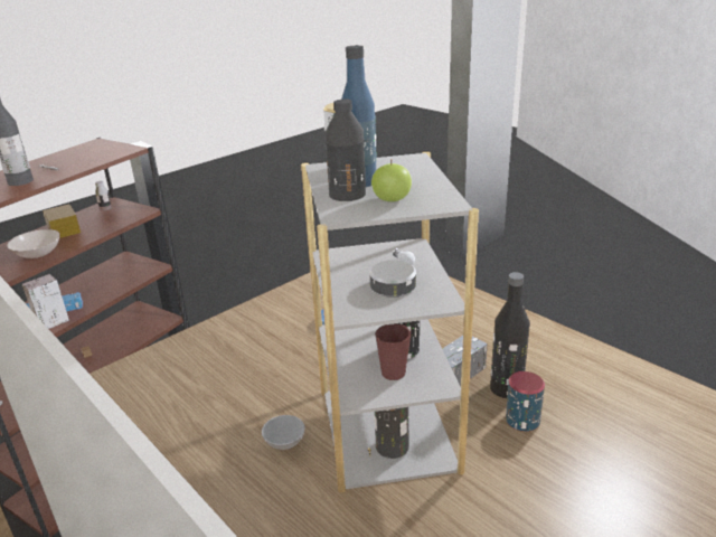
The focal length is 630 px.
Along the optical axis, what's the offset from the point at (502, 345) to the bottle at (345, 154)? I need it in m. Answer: -0.38
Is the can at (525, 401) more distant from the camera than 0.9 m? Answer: Yes.
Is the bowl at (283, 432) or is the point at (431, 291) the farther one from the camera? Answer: bowl at (283, 432)
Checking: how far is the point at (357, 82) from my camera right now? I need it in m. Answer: 1.03
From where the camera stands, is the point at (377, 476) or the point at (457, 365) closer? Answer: point at (377, 476)
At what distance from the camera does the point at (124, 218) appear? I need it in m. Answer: 2.28
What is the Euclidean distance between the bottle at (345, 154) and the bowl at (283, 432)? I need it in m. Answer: 0.67
